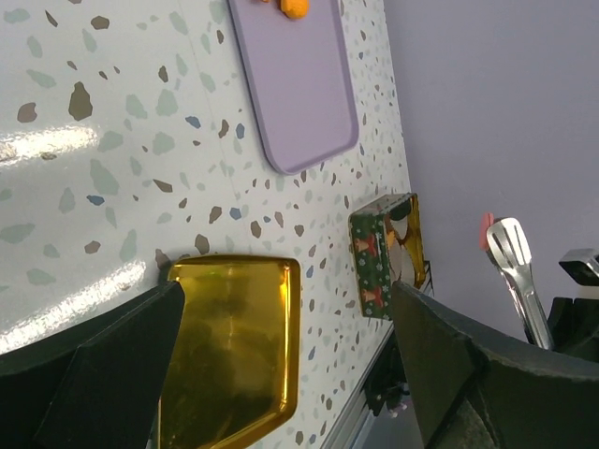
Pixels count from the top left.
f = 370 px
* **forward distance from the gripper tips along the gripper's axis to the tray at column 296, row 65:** 0.351 m
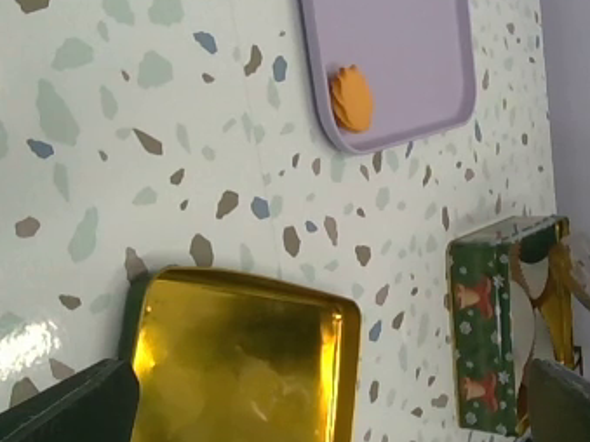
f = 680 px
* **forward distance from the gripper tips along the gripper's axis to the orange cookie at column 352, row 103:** 0.268 m
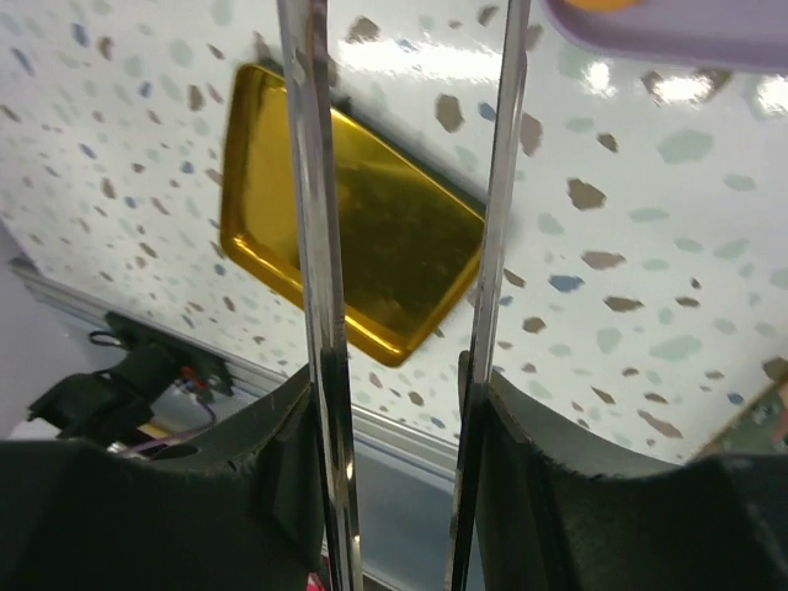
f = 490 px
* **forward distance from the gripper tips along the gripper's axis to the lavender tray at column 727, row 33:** 0.098 m
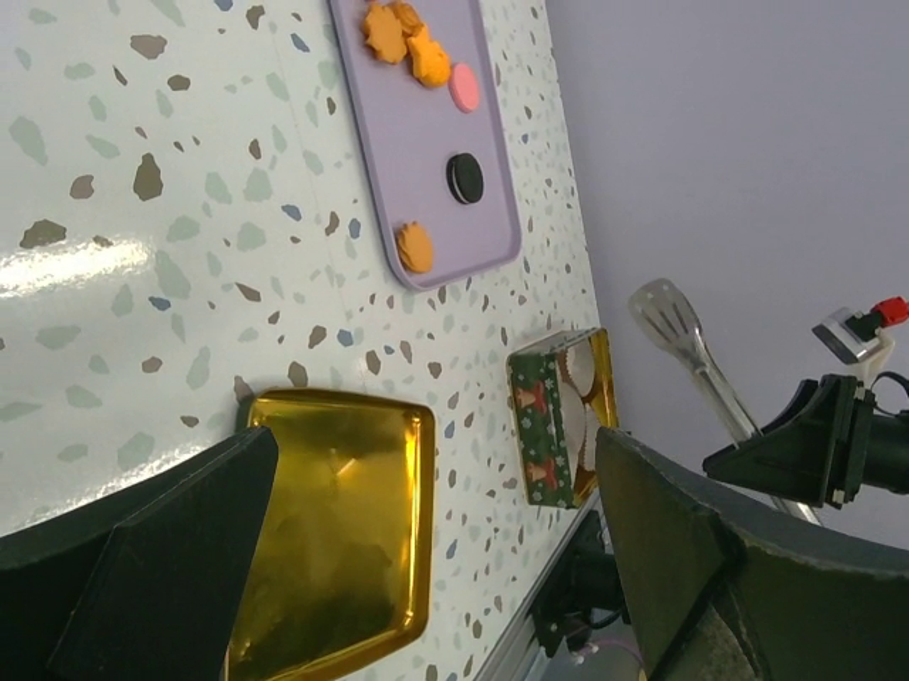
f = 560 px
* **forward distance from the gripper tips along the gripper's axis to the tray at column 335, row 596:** 0.039 m
